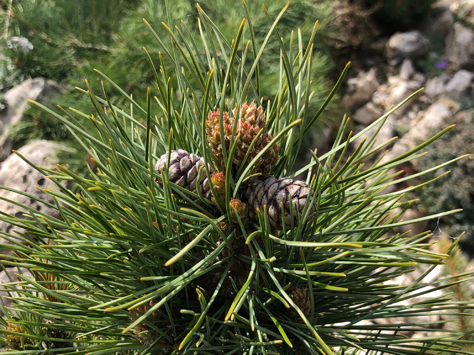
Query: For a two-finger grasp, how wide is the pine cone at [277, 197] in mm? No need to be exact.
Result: 19 millimetres
